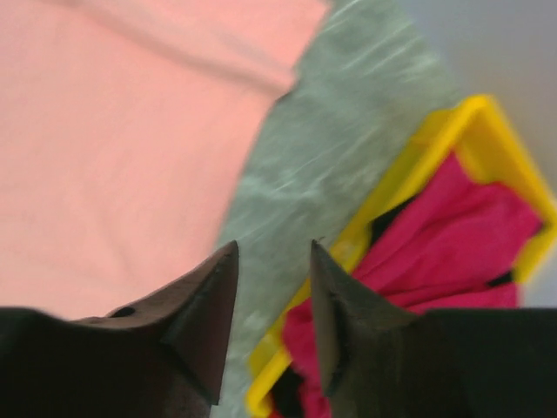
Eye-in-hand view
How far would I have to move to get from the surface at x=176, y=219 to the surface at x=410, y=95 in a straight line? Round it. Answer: roughly 11 in
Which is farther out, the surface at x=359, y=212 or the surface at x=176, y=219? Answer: the surface at x=359, y=212
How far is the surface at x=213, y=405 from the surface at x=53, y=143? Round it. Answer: roughly 9 in
